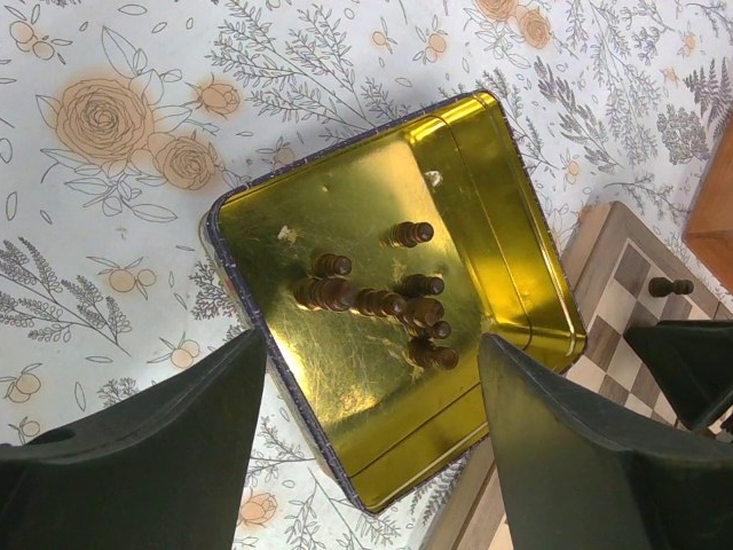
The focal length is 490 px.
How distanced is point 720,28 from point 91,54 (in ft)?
1.71

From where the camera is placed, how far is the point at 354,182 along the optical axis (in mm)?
285

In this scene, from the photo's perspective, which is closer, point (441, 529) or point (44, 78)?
point (44, 78)

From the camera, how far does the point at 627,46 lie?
0.39 metres

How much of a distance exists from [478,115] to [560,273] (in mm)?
103

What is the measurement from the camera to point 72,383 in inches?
9.07

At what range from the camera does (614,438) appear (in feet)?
0.23

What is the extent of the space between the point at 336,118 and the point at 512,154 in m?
0.10

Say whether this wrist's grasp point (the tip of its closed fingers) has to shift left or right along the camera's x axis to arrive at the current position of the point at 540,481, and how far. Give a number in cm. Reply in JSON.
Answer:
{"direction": "right", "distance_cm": 3.1}

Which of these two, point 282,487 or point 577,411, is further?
point 282,487

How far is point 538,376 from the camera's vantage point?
0.341 ft

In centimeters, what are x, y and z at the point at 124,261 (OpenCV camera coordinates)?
(-11.7, -0.6, 24.0)

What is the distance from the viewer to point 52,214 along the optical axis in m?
0.23

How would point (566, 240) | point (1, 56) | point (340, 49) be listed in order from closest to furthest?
point (1, 56)
point (340, 49)
point (566, 240)

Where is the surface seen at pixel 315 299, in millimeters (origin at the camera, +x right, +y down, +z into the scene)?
(-26, 13, 256)

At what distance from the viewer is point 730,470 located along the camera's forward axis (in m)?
0.04

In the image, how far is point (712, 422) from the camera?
280 millimetres

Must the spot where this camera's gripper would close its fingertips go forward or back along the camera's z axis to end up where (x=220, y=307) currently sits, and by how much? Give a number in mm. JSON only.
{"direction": "forward", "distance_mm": 109}

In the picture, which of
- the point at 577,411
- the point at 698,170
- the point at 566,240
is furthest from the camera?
the point at 698,170

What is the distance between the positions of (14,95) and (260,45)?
0.12 meters

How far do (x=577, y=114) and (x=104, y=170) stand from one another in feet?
1.05

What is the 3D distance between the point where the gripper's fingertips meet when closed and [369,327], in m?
0.14

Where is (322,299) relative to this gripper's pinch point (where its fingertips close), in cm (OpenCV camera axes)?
(-2.5, -0.8, 10.3)

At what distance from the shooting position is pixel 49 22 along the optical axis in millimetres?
230

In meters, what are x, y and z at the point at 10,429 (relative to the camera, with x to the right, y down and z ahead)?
(-0.158, 0.068, 0.220)

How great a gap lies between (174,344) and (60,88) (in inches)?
5.14
